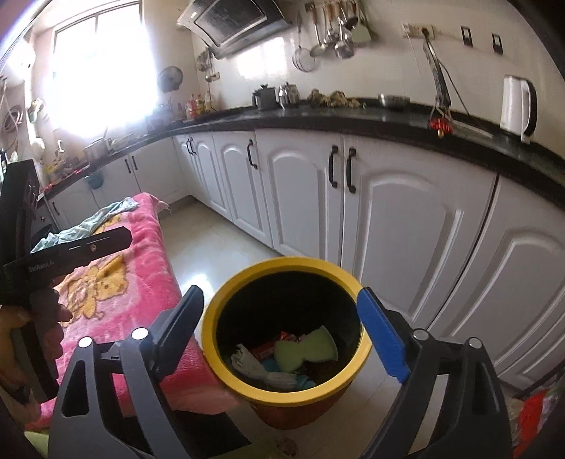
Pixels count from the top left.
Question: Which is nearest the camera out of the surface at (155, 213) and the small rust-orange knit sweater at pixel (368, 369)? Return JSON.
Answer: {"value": null}

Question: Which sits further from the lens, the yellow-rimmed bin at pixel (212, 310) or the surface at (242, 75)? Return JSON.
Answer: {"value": "surface at (242, 75)"}

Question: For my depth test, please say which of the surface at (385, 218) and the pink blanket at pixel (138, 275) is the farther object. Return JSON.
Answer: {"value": "surface at (385, 218)"}

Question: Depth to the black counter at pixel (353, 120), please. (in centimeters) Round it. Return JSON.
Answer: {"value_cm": 44}

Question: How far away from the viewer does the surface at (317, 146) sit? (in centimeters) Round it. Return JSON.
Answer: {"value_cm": 58}

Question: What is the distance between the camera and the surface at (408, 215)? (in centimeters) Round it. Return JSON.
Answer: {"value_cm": 46}

